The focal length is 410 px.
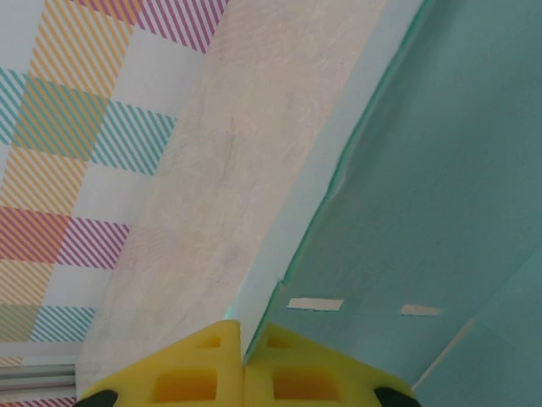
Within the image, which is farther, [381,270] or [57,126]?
[57,126]

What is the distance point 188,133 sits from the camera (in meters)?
0.450

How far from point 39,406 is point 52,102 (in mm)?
517

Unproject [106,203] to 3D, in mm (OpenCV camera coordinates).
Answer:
(-221, 0, 537)

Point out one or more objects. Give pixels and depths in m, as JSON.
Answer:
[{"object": "paper box", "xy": [456, 188], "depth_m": 0.112}]

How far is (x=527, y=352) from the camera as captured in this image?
15.5 cm

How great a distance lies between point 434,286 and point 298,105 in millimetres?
195

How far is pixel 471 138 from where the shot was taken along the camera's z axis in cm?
10.4

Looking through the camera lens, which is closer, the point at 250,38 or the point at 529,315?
the point at 529,315

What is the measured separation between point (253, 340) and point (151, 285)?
16.40 inches

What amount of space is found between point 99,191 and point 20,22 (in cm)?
21.9

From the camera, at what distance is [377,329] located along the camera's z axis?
0.134 meters

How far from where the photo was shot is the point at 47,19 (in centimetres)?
38.3

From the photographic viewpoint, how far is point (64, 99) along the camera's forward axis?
435 mm

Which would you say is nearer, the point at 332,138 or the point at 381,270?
the point at 332,138

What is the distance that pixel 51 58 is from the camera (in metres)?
0.405

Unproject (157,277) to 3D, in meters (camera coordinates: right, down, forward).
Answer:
(-0.127, 0.083, 0.454)

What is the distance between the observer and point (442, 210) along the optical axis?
11.4 centimetres
